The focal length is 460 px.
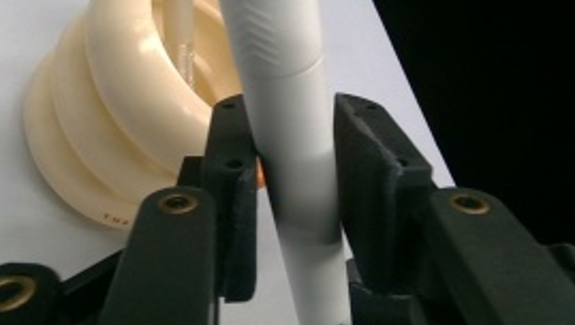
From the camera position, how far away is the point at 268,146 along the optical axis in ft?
0.28

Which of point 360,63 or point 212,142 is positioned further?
point 360,63

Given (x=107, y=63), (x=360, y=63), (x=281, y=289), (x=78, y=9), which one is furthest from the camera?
(x=360, y=63)

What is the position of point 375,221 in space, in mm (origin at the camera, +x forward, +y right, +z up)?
(82, 15, -10)

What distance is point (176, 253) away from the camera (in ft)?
0.20

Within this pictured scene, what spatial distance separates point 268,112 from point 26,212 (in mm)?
155

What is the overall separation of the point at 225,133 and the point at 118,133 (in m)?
0.08

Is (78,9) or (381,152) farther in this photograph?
(78,9)

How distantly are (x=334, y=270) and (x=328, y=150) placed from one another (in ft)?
0.09

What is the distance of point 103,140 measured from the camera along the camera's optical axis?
6.22 inches

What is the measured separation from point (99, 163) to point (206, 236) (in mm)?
113

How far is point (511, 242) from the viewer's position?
66 millimetres

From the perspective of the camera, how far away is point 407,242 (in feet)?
0.27

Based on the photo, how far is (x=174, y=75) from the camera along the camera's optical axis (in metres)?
0.14

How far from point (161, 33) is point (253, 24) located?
0.11 metres

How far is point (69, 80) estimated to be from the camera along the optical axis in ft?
0.52

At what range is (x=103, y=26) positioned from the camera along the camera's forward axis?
142 millimetres

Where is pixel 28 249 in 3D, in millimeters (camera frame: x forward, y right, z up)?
(186, -106, -35)

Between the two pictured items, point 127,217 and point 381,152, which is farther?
point 127,217

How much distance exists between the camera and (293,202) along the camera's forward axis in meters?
0.09

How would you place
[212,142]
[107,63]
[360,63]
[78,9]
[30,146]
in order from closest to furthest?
[212,142], [107,63], [30,146], [78,9], [360,63]

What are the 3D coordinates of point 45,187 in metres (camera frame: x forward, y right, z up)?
(0.199, -0.106, -0.011)
